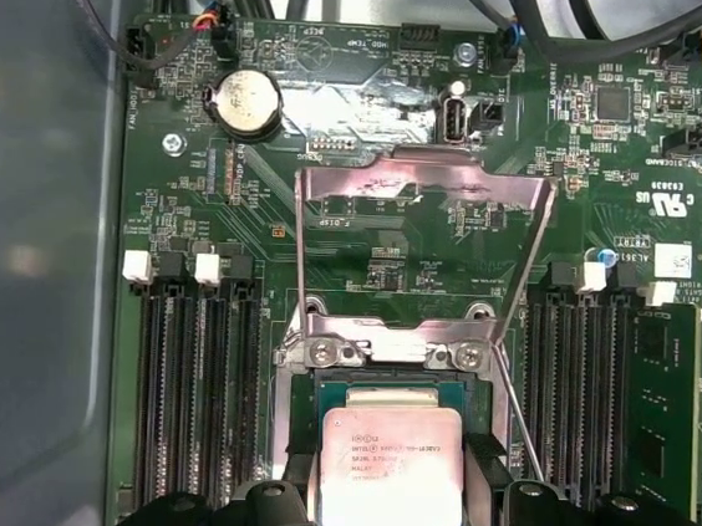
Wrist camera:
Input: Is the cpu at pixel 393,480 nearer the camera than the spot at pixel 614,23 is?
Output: Yes.
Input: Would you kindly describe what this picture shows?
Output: The picture looks down at a green computer motherboard with its metal processor frame raised, a processor at the bottom centre between black gripper parts, and memory slots on both sides.
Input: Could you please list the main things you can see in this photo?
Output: A green motherboard, a processor, an open metal socket frame, memory slots, a coin battery, cables and black gripper parts are in view.
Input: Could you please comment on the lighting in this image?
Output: The lighting is bright, with shiny reflections on the board and a strong glare on the lower part of the processor.
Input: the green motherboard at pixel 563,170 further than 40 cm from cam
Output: No.
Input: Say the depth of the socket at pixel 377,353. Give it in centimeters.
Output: 15.8
